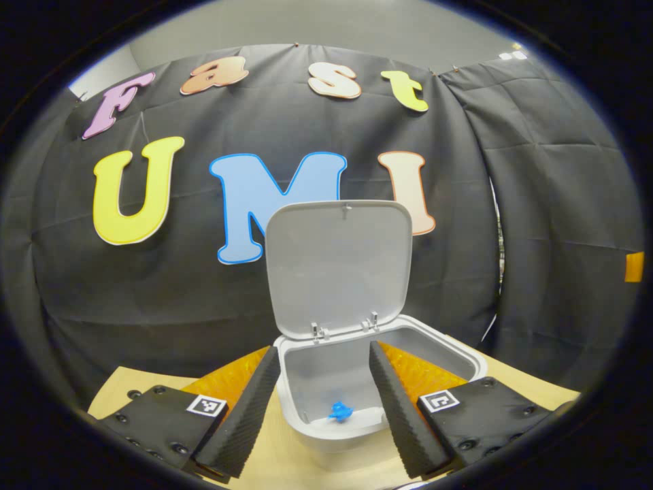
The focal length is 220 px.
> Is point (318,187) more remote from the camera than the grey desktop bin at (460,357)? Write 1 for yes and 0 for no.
1
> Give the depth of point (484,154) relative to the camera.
78.7 cm.
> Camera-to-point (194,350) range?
50.0 cm.
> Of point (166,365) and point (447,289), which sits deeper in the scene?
Point (447,289).
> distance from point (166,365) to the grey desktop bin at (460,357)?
79.5 cm.
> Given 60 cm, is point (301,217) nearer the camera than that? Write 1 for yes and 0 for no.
1
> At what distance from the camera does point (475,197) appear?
82.4 cm.
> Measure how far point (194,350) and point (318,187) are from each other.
68.9 cm.
